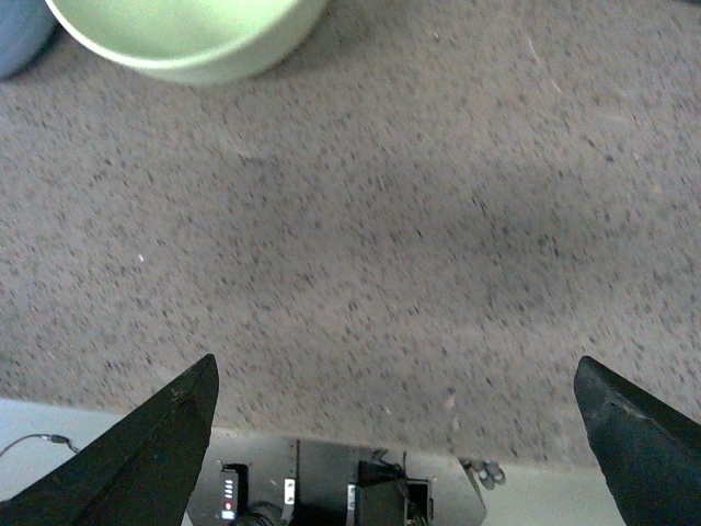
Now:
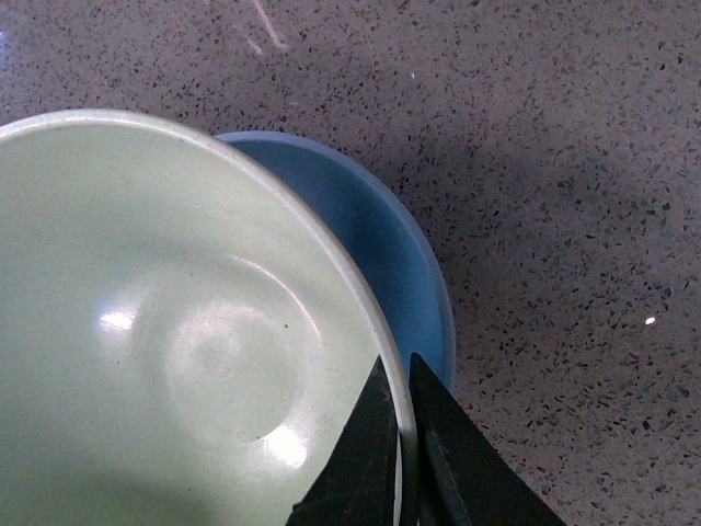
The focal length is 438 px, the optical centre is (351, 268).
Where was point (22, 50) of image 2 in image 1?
out of view
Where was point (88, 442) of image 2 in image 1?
out of view
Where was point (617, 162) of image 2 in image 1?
out of view
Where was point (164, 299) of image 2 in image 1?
out of view
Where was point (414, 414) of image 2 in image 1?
on the gripper
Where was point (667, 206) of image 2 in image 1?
out of view
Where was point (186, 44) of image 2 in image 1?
out of view
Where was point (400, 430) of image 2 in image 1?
on the gripper
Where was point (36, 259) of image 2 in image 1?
out of view
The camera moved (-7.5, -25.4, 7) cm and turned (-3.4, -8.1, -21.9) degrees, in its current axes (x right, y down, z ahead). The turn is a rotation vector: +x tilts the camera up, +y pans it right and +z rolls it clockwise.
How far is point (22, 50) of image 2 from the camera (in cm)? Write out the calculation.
Same point in image 1: out of view, so can't triangulate
Depth ≈ 24.8 cm
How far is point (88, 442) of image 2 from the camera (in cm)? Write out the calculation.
Same point in image 1: out of view, so can't triangulate
Depth ≈ 13.7 cm
